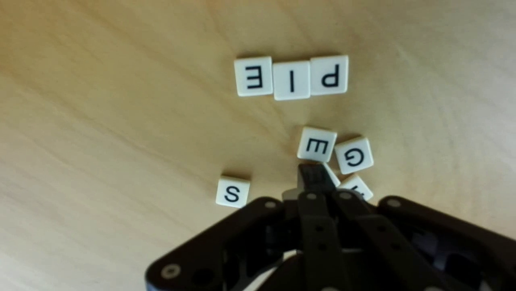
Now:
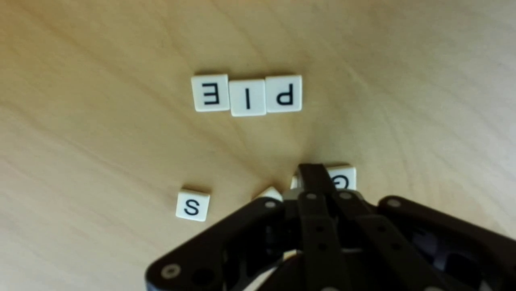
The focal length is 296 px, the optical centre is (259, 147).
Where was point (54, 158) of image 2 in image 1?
[95, 147]
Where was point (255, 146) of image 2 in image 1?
[297, 131]
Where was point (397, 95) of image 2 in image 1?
[447, 74]
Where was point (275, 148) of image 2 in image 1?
[317, 132]
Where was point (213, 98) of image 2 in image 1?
[257, 81]
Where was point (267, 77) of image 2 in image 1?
[313, 58]
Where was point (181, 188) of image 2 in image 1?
[221, 175]
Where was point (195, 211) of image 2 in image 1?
[235, 197]
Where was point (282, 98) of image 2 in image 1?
[327, 80]
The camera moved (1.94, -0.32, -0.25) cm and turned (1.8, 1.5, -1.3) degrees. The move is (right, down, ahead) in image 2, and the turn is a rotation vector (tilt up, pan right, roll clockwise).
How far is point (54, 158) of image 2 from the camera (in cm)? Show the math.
Match in image 1: (95, 147)
Lens distortion: small
With the camera's turn undone = (95, 147) rotated by (-1.8, -1.5, 1.3) degrees = (85, 153)
Shift in x = 85 - 54 = 31 px
Pixels from centre = 85 - 259 = -174 px
Depth = (focal length × move right - pixels from centre × move ahead) / shift = (296 × 1.94 - (-174) × (-0.25)) / 31 = (574.24 - 43.5) / 31 = 530.74 / 31 = 17.1 cm
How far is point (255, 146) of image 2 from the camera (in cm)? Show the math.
Match in image 1: (297, 131)
Lens distortion: small
With the camera's turn undone = (297, 131) rotated by (-1.8, -1.5, 1.3) degrees = (289, 141)
Shift in x = 289 - 255 = 34 px
Pixels from centre = 289 - 259 = 30 px
Depth = (focal length × move right - pixels from centre × move ahead) / shift = (296 × 1.94 - 30 × (-0.25)) / 34 = (574.24 - (-7.5)) / 34 = 581.74 / 34 = 17.1 cm
